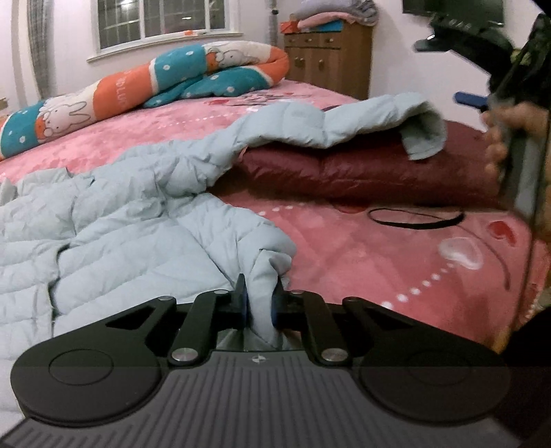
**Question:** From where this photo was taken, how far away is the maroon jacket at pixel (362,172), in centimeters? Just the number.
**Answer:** 24

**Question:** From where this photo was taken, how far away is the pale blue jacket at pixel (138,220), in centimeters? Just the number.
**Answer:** 21

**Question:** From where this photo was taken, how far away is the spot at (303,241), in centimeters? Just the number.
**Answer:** 23

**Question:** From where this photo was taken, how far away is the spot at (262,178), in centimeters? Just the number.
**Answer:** 26

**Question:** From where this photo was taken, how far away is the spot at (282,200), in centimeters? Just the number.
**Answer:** 28

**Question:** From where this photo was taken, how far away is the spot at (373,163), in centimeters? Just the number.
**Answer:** 24

